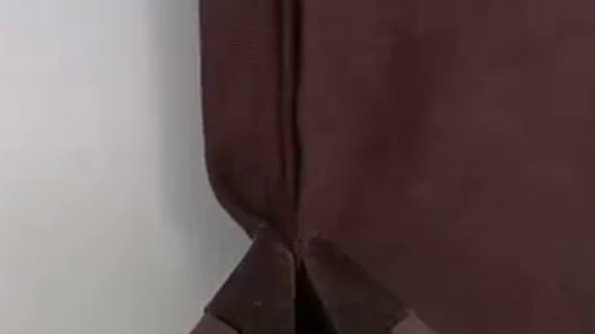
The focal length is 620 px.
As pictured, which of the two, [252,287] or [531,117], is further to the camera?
[531,117]

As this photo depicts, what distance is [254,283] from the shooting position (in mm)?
84

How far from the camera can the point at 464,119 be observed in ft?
0.52

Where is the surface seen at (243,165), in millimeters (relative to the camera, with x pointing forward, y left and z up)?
(136, 12, 0)

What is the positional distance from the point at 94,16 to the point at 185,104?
0.03 m

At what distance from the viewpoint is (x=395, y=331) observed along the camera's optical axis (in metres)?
0.07

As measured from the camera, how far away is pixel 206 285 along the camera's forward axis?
0.14 m

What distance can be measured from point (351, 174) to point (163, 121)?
46 millimetres

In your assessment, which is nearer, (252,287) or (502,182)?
(252,287)

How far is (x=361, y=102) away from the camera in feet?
0.49

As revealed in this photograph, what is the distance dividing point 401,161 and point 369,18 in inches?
1.39

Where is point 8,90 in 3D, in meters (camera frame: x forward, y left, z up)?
(0.141, 0.070, 0.018)

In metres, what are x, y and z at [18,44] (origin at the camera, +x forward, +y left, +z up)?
(0.143, 0.068, 0.030)

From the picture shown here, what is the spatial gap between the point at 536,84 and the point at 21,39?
5.07 inches

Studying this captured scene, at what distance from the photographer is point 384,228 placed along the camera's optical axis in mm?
146

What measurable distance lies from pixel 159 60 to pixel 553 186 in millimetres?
102

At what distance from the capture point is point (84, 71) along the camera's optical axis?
0.14m

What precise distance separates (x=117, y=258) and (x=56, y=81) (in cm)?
4.5

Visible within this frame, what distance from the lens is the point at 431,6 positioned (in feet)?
0.52

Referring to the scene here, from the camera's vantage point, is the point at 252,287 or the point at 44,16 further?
the point at 44,16

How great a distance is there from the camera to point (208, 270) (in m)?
0.14
